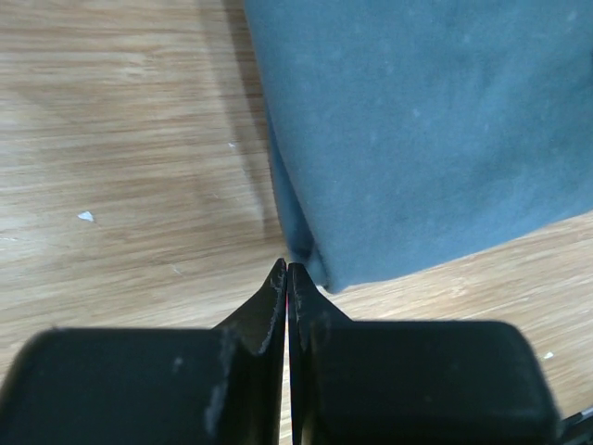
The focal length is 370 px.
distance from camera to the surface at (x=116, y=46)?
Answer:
11 cm
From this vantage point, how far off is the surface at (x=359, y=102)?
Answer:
12 cm
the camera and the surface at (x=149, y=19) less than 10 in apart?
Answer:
yep
